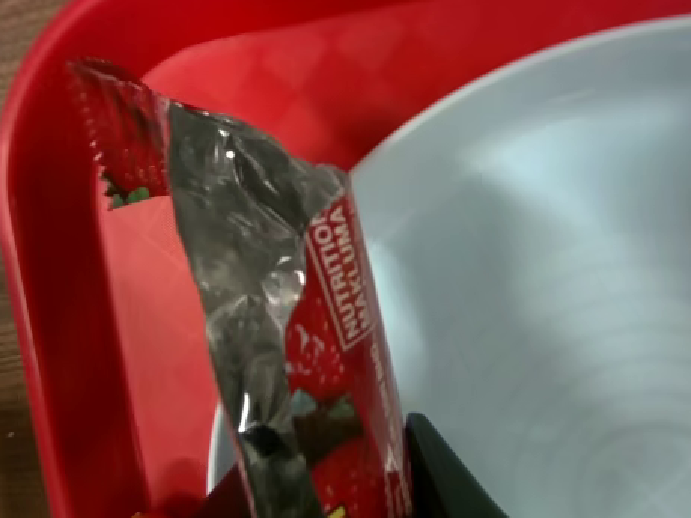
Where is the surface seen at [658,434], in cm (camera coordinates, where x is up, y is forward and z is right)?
(-3.8, 10.2, 6.7)

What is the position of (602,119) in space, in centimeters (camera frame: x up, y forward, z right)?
(2.7, 9.3, 5.0)

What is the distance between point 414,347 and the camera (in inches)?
4.26

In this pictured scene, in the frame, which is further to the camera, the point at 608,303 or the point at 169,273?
the point at 169,273

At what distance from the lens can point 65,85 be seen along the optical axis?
0.365ft

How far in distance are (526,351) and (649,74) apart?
0.059 m

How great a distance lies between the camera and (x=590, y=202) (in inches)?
3.89

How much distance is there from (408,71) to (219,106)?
1.77 inches

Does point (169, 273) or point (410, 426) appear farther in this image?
point (169, 273)

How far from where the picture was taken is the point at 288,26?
0.112 m

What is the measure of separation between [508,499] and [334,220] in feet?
0.280

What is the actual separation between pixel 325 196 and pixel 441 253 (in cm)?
4.8

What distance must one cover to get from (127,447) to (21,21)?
114mm

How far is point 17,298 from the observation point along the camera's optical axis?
11.1 cm

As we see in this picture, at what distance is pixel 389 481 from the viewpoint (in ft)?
0.223

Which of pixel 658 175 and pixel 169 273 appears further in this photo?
pixel 169 273

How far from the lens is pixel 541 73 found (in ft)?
0.289

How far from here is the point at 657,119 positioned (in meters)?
0.092

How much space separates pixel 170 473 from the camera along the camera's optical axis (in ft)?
0.410

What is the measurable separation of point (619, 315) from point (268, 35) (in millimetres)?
99

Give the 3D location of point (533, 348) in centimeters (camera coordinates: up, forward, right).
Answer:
(-1.9, 10.5, 4.1)
